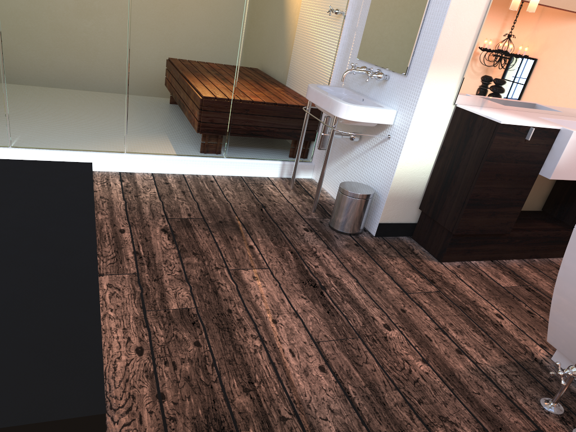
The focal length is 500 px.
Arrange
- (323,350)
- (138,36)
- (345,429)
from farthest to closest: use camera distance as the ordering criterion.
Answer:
1. (138,36)
2. (323,350)
3. (345,429)

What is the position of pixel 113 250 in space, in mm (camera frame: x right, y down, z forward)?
(-849, 69, 2431)

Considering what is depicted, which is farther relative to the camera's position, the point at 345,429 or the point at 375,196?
the point at 375,196

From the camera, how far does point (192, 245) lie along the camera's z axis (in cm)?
260

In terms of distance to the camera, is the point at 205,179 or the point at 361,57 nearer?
the point at 361,57

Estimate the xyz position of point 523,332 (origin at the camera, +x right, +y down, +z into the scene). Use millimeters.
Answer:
(1123, 460, 2372)

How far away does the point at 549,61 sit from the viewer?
2.83 meters

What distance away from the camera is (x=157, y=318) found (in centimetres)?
201

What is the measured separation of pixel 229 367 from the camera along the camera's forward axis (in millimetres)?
1828

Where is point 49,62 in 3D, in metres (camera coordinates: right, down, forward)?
(-1.40, -1.02, 2.93)

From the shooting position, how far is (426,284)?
8.67 ft

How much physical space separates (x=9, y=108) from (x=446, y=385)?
112 inches

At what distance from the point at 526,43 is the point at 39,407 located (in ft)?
9.67

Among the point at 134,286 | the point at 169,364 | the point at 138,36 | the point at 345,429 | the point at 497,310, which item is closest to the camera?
the point at 345,429

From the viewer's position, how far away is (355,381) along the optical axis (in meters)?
1.88

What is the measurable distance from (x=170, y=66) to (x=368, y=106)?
130 cm

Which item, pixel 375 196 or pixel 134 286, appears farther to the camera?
pixel 375 196

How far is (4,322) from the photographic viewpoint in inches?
26.6

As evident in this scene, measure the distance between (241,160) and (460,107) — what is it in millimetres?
1579

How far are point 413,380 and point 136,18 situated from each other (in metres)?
2.55

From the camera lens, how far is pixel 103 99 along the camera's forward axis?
10.3 ft

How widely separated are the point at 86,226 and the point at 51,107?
8.14ft

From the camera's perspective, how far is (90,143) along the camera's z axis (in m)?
3.24
